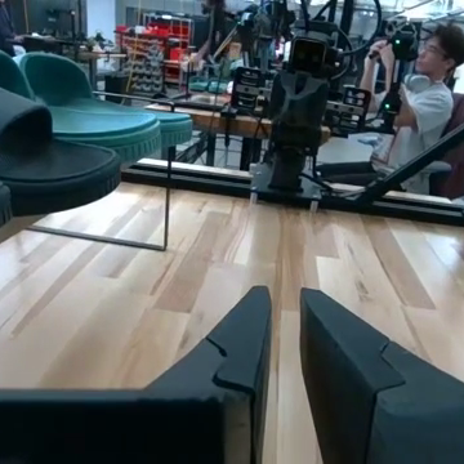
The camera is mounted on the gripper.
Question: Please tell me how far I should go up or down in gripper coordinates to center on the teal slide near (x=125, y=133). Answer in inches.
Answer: Move the gripper 0.9 in up.

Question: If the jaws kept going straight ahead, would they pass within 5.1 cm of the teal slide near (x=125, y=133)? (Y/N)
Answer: N.

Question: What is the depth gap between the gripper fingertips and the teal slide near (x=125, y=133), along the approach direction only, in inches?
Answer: 8.4 in in the pointing direction.

